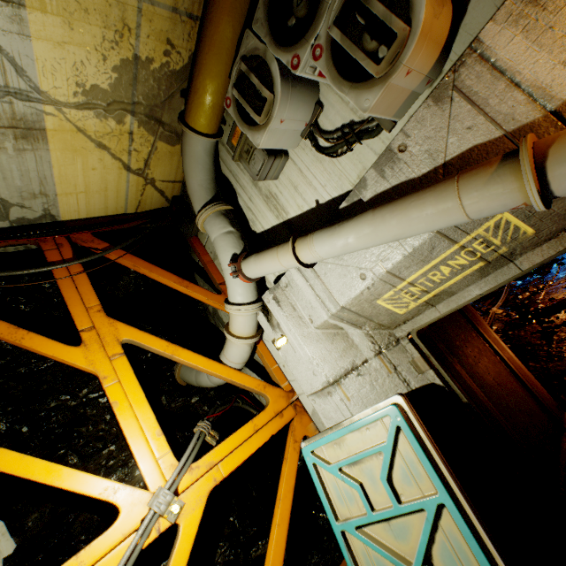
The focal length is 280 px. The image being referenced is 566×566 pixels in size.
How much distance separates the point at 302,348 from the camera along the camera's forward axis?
3982 millimetres

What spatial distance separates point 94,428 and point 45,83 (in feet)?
16.7

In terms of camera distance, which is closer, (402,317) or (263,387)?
(402,317)

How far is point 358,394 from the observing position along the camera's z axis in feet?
12.1

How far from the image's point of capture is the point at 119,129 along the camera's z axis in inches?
165

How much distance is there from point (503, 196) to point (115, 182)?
5423 mm

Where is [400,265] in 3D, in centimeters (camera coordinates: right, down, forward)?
(116, -17, 280)

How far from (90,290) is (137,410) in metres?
2.03

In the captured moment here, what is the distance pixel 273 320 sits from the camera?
14.3 feet

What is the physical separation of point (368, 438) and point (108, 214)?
569cm

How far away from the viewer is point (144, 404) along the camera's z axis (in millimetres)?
3988

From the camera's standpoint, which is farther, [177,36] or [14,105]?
[177,36]

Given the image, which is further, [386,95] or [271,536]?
[271,536]

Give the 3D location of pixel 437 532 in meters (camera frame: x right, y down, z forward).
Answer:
(1.51, 2.44, 2.76)

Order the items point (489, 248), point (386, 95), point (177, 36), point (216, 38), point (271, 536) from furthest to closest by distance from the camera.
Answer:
1. point (271, 536)
2. point (177, 36)
3. point (216, 38)
4. point (489, 248)
5. point (386, 95)

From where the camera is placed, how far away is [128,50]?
11.4ft

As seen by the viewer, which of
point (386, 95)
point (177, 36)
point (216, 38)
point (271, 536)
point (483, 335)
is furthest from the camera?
point (483, 335)

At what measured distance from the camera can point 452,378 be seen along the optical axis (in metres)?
3.43

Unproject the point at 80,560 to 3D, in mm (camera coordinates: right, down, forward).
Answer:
(-2128, 2920, 2980)

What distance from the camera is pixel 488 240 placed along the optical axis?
2.43 m

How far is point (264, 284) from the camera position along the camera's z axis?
4879 millimetres

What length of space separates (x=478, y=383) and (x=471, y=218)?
108 inches

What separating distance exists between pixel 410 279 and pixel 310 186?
1685mm
